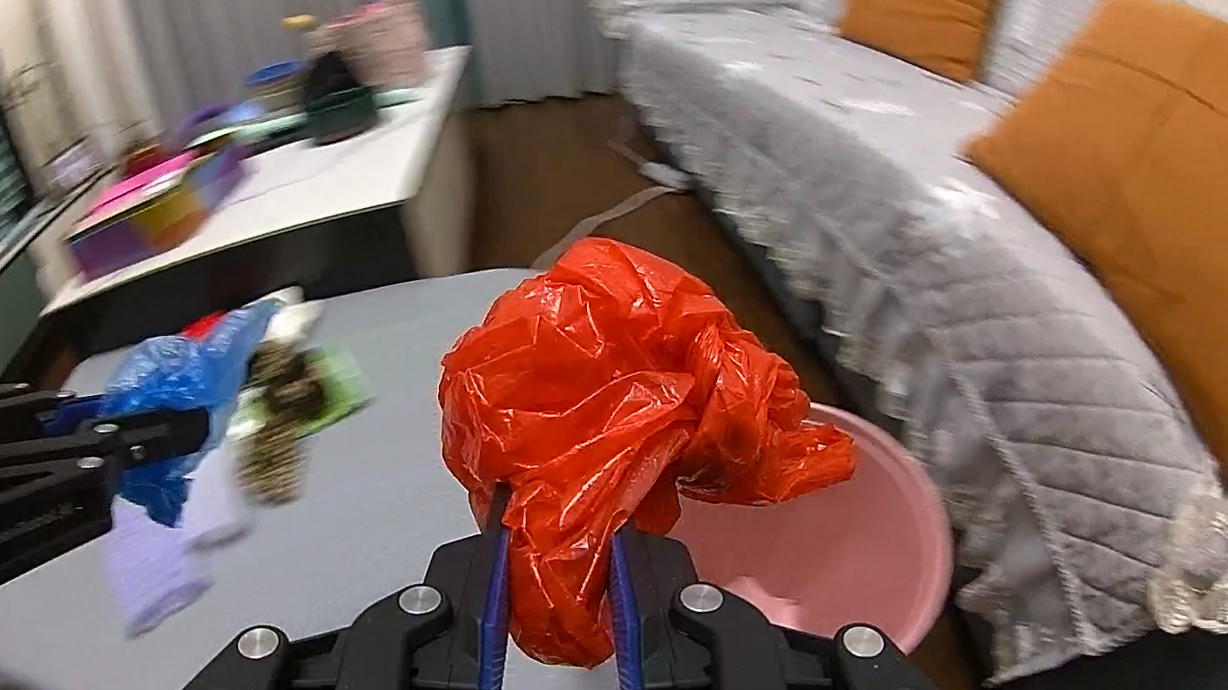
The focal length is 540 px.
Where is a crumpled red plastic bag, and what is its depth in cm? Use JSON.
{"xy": [620, 392], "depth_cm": 11.4}
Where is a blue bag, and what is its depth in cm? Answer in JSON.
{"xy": [185, 375], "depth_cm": 14.5}
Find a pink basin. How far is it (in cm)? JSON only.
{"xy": [864, 523], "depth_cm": 40.6}
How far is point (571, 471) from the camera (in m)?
0.11
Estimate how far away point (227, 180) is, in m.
0.61
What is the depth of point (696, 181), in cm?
118.9
